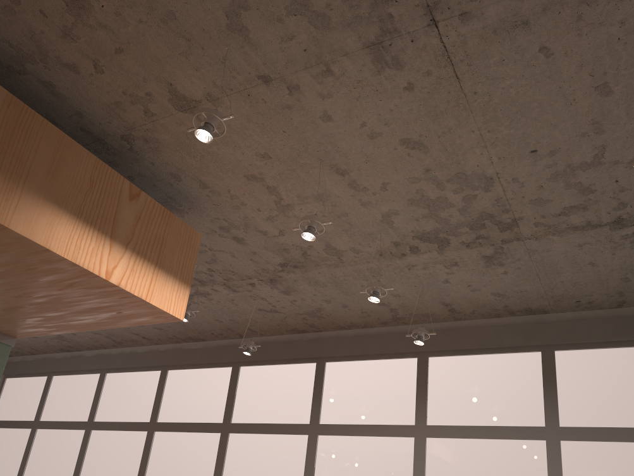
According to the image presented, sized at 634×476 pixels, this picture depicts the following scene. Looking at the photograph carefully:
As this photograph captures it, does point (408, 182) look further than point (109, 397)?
No

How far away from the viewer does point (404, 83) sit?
2496mm

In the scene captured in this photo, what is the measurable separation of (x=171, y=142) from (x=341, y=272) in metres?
1.70

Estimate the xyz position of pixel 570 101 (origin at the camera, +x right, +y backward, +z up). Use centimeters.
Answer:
(110, -248, 58)

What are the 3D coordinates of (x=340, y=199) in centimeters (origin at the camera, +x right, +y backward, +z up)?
(14, -334, 23)

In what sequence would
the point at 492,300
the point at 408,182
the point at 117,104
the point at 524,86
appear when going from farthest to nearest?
the point at 492,300, the point at 408,182, the point at 117,104, the point at 524,86

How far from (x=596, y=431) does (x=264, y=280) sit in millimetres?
2709

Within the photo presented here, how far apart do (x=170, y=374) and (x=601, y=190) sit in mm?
4805

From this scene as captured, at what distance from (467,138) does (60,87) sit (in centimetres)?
198

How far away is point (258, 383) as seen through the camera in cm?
552

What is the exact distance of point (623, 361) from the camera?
13.3 feet

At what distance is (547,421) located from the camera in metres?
4.08

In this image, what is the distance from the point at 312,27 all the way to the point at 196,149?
1064 mm

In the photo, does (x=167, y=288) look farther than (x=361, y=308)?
No

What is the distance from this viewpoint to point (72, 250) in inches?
104

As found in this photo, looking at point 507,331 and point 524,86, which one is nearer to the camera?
point 524,86

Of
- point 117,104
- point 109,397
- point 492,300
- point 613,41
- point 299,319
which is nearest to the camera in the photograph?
point 613,41

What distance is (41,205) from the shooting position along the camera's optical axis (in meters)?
2.55

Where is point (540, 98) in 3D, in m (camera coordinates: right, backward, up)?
(0.97, -2.49, 0.60)

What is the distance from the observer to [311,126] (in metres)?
2.81

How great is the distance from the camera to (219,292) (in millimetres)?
4829

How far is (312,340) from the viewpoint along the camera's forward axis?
5399 mm

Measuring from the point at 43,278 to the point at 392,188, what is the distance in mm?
1928
